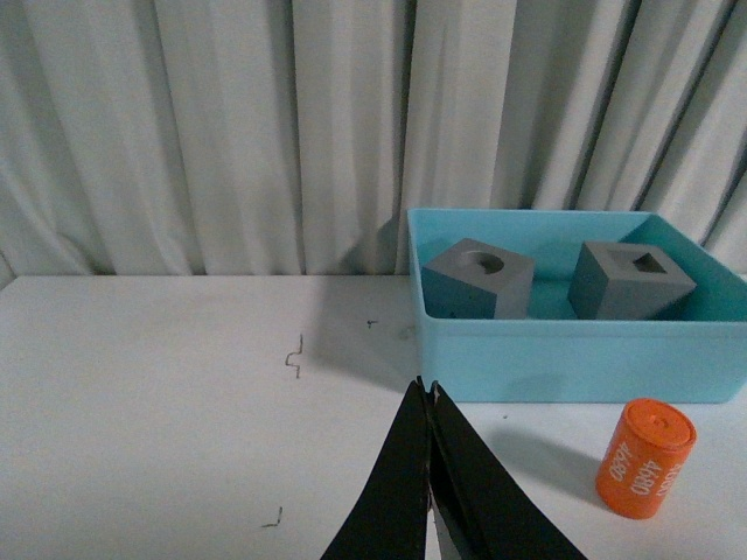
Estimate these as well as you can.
In this shot, the vertical image direction of the square-recess cube at pixel (x=623, y=280) with respect to the orange cylinder is up.
the depth move for the square-recess cube at pixel (x=623, y=280) to reach the orange cylinder, relative to the camera, is closer
To bring the square-recess cube at pixel (x=623, y=280) to the horizontal middle of the image, push it to the left.
